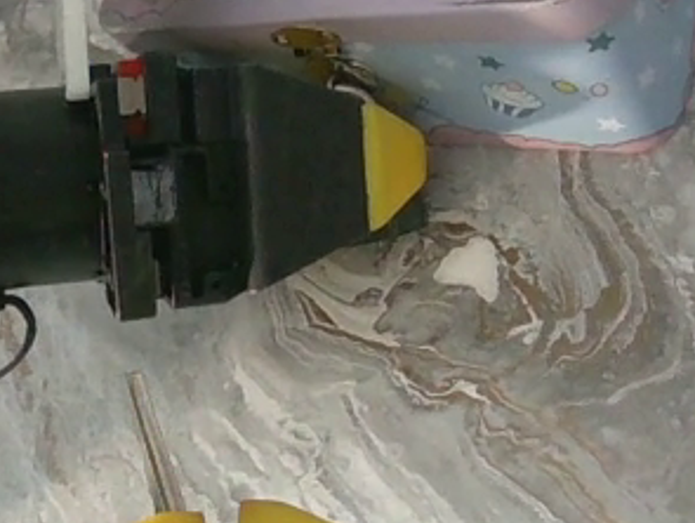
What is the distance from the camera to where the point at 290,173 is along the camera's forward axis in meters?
0.249

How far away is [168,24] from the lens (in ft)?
0.914

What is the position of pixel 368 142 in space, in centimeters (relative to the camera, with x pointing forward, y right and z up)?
(25.7, 0.5, 3.3)

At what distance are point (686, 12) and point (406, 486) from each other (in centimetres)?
14.7

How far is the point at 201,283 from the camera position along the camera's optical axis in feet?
0.802

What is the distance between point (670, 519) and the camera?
22.8cm

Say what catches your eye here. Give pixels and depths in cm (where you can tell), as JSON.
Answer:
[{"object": "padlock", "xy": [338, 74], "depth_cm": 27.7}, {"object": "thin silvery key", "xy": [149, 446]}]

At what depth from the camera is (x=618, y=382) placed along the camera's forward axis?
0.810 feet

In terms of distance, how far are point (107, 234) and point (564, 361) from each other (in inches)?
4.92

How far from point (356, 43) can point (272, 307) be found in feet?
0.318

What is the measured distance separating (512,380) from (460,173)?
70 mm

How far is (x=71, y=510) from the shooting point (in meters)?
0.317

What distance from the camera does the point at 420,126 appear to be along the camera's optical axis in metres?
0.296

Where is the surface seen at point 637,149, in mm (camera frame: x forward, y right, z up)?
(268, 79, 31)

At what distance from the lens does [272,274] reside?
0.811 feet

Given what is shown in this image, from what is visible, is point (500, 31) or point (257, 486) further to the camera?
point (257, 486)

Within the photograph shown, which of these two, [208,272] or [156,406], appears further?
[156,406]

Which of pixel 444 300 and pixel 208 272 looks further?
pixel 444 300
